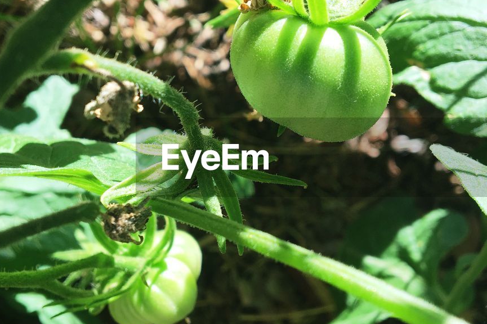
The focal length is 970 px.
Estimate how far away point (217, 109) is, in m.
0.469
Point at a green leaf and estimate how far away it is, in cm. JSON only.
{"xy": [393, 260], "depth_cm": 42.2}
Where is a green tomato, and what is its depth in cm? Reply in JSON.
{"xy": [311, 73], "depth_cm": 27.1}
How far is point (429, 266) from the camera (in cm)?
41.5
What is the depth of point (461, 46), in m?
0.344
